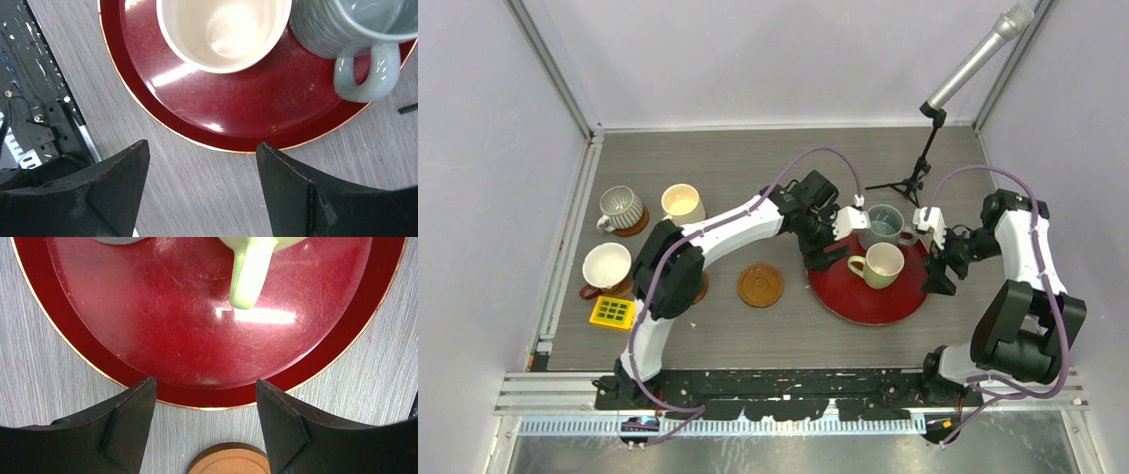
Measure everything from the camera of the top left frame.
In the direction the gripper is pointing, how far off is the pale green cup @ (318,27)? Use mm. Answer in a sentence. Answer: To be level with the pale green cup @ (318,27), the gripper must still advance 79 mm.
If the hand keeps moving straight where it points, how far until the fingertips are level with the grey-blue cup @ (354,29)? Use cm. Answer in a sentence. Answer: Ignoring sideways offset, the grey-blue cup @ (354,29) is ahead of the fingertips along the approach axis by 5.0 cm.
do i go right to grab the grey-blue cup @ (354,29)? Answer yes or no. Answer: Yes
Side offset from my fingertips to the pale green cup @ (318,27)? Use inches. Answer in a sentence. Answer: The lateral move that lines the hand up with the pale green cup @ (318,27) is 3.5 in right.
